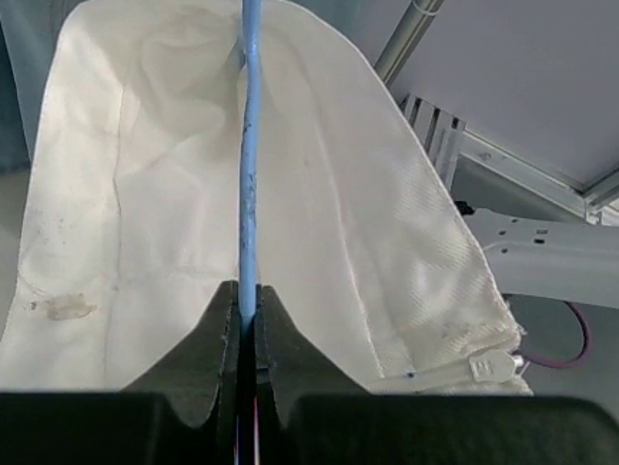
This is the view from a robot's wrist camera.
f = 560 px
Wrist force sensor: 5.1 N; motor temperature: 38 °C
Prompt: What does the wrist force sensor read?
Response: 5.1 N

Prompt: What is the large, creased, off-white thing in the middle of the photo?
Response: A piece of fabric

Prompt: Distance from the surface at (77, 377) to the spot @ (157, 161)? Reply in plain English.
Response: Looks like 89 millimetres.

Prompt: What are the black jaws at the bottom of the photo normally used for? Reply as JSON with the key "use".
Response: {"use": "gripping and holding objects"}

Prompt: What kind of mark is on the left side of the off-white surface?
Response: A brownish stain

